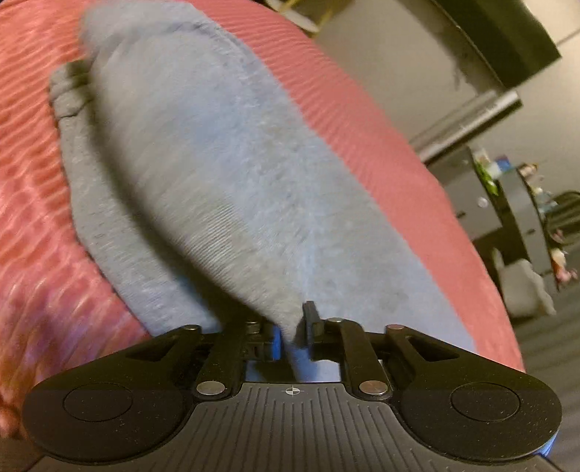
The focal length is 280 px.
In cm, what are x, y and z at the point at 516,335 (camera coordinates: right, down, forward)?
(164.9, 71.3, 139.6)

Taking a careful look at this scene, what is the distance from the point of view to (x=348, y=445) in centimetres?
4.3

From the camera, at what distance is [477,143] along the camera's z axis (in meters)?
1.445

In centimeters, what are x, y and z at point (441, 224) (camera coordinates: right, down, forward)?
(26.4, -2.2, 43.1)

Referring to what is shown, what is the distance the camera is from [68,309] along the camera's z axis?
99 millimetres

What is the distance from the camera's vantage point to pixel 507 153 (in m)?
1.364

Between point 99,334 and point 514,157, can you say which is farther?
point 514,157

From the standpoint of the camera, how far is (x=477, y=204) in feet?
4.352

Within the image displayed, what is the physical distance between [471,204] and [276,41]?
147.4 cm

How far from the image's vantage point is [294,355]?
4.88 inches

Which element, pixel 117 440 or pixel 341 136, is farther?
pixel 341 136

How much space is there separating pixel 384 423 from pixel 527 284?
5.936ft

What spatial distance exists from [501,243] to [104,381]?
1979 mm

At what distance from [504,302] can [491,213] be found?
1.914 ft

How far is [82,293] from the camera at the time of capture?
0.351 ft

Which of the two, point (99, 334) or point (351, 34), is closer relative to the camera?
point (99, 334)

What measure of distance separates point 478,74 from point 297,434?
2042 mm

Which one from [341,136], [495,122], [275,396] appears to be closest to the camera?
[275,396]

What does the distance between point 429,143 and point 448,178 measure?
0.953ft

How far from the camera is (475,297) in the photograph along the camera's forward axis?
43.4cm

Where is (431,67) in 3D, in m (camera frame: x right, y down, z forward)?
(0.929, -1.125, 1.397)

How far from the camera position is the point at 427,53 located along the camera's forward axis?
1.353m

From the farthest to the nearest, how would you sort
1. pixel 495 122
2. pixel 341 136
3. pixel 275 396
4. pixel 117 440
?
pixel 495 122 → pixel 341 136 → pixel 275 396 → pixel 117 440
